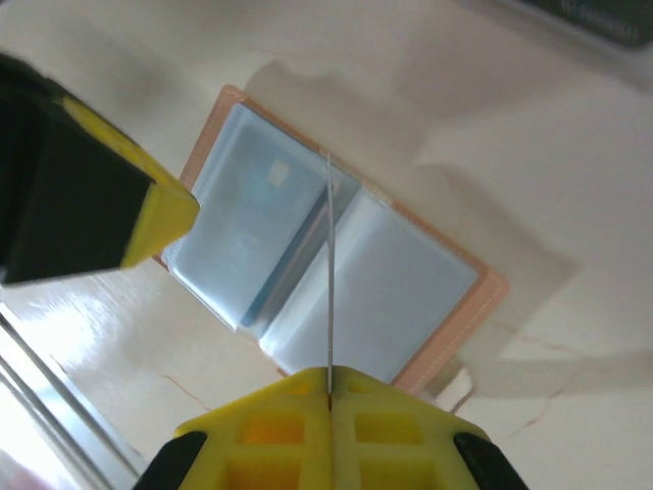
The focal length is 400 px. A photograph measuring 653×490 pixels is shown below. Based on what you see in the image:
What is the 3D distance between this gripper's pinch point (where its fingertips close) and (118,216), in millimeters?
91

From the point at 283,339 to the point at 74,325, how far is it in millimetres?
163

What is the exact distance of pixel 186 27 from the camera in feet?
0.668

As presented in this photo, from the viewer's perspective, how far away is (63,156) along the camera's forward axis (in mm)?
116

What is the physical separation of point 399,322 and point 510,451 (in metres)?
0.073

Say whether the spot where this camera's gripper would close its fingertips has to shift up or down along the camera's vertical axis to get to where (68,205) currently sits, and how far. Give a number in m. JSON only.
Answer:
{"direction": "up", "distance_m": 0.046}

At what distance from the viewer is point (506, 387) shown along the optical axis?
0.553 feet

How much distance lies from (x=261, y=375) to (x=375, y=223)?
0.105 meters

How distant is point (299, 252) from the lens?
18.6cm

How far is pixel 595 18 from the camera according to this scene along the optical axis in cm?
13.8

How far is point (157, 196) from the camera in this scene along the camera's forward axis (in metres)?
0.137

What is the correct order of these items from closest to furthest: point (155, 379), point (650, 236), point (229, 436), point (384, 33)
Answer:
point (229, 436)
point (650, 236)
point (384, 33)
point (155, 379)

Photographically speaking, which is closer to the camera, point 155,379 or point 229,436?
point 229,436

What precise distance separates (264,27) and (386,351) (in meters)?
0.160

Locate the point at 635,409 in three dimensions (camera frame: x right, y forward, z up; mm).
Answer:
(119, 152, -63)

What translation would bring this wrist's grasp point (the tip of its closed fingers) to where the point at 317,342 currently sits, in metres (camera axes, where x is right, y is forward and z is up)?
(-0.005, 0.095, -0.012)

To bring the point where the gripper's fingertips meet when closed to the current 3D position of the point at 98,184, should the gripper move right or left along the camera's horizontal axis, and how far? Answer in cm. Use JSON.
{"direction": "left", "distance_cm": 7.2}

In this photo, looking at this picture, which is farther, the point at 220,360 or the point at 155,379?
the point at 155,379

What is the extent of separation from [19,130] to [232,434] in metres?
0.106

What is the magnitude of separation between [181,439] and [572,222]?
153mm

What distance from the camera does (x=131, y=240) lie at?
139 millimetres

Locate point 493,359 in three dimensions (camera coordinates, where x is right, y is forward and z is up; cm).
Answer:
(7.1, 16.9, -4.9)

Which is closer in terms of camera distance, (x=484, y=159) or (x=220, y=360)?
(x=484, y=159)

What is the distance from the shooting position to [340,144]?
182mm

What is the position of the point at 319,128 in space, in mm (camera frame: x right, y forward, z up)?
(-2, 184, 54)

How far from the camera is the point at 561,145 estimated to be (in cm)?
15.0

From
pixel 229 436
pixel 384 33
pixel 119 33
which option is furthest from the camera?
pixel 119 33
